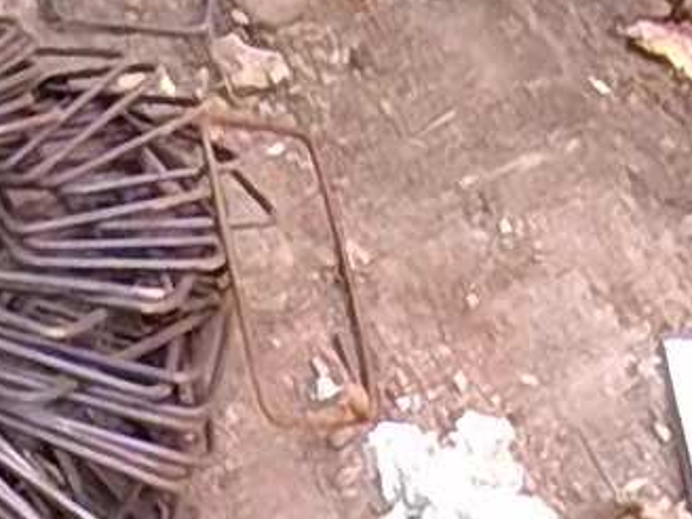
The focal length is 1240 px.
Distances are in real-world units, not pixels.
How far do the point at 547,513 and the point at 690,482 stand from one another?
7.1 centimetres

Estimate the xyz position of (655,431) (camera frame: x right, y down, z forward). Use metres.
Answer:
(0.143, 0.081, 0.595)

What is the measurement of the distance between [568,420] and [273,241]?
0.164 m

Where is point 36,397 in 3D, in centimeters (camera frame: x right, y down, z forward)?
(-11.4, 5.1, 44.8)

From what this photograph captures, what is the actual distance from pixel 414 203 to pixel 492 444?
5.23 inches

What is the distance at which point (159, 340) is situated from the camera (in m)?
0.508

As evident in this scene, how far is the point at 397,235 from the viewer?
627mm

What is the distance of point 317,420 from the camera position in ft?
1.883

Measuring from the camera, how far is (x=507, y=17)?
761mm

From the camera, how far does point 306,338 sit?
597 millimetres

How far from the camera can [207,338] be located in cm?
53.7

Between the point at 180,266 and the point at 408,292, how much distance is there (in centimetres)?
13.9

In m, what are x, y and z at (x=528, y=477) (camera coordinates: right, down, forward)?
(0.083, 0.100, 0.575)

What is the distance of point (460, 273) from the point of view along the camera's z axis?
622mm

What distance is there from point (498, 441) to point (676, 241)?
164 millimetres

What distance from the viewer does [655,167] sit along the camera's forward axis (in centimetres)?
71.8

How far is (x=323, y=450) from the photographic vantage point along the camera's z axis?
575 mm
